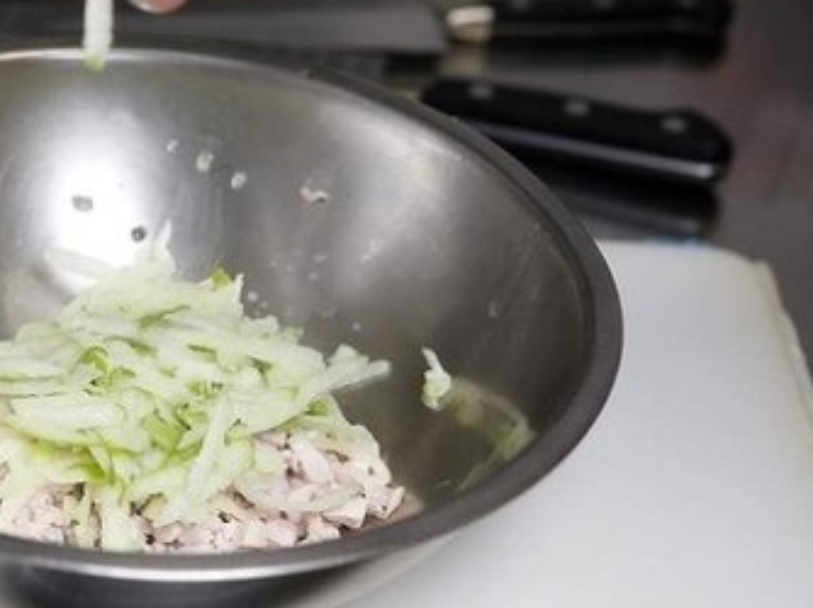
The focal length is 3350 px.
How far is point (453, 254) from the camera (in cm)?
106.8
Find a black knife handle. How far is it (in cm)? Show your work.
Location: (590, 130)
Edges: (422, 96), (731, 159)
Size in pixels = √((731 - 422)² + (159 - 96)²) = 315 px
Real size ≈ 11.8 cm
Depth = focal length · real size / size in pixels = 3350 · 11.8 / 315 = 125.5 cm
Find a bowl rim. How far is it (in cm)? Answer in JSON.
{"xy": [137, 563], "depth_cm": 89.2}
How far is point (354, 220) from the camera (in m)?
1.09
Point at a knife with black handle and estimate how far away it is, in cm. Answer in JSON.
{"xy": [395, 66], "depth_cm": 131.5}
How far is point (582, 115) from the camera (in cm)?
125.5
